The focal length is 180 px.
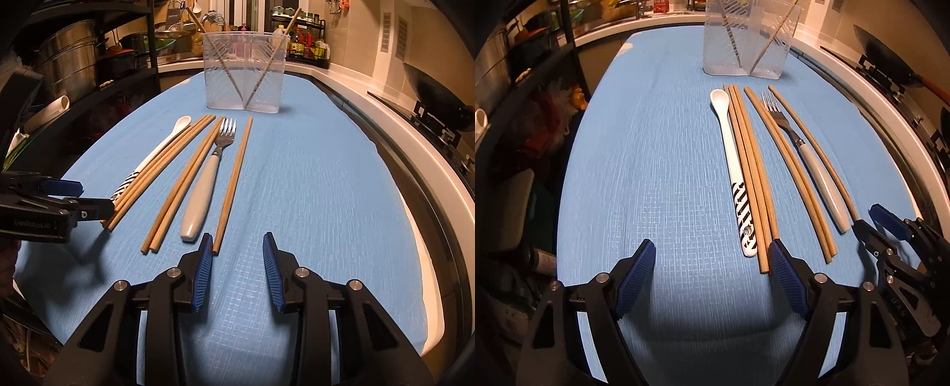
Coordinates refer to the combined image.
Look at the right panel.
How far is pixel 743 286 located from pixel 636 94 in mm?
256

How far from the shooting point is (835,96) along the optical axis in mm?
284

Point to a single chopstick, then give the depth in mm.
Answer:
(816, 148), 180 mm

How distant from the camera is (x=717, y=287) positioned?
110 millimetres

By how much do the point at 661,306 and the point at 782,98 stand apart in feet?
0.927

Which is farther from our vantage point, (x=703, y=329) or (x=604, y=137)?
(x=604, y=137)

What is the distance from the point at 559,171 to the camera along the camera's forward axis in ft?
1.606

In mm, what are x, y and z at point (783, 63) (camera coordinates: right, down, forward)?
(127, -234, 251)

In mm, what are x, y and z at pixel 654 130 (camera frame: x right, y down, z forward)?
(-61, -66, 176)

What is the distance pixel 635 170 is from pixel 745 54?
0.825ft

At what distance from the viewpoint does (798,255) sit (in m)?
0.124

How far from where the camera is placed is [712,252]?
0.122m

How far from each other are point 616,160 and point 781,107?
0.702ft

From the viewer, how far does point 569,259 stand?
4.11 inches

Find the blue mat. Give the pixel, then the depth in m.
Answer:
(652,148), 0.163 m

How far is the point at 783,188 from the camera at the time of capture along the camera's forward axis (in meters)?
0.152

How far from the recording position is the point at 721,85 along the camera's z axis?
0.764ft

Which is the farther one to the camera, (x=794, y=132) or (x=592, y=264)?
(x=794, y=132)

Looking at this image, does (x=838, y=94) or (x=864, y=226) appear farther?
(x=838, y=94)

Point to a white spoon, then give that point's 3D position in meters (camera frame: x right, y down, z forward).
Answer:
(730,155), at (0.016, -0.034, 0.160)
